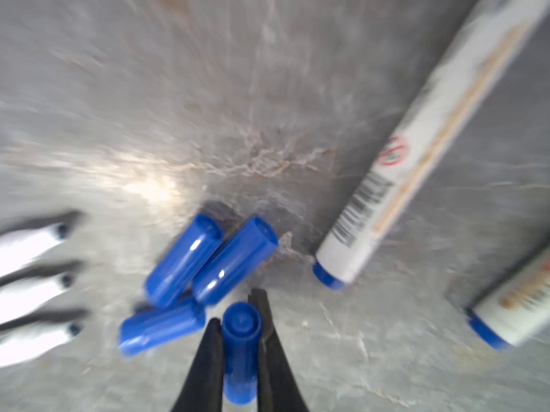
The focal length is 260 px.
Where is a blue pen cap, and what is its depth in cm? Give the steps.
Location: (200, 239)
Edges: (150, 302), (215, 221)
Apparent size = √((215 − 150)² + (302 − 221)²) = 104 px
Real size ≈ 3.7 cm
Depth = focal length × real size ÷ apparent size = 260 × 3.7 ÷ 104 = 9.2 cm
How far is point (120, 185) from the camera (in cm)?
9.6
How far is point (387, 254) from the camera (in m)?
0.10
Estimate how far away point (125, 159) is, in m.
0.09
